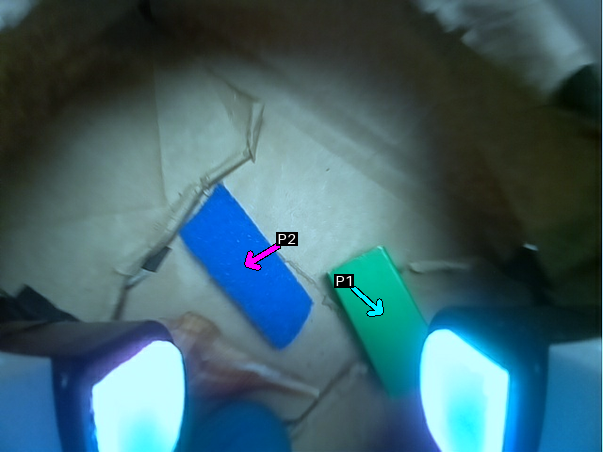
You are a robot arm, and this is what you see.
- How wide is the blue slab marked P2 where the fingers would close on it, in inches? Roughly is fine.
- around 1 inch
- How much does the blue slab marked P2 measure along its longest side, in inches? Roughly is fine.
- around 3 inches
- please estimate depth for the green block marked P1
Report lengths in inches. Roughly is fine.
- around 6 inches
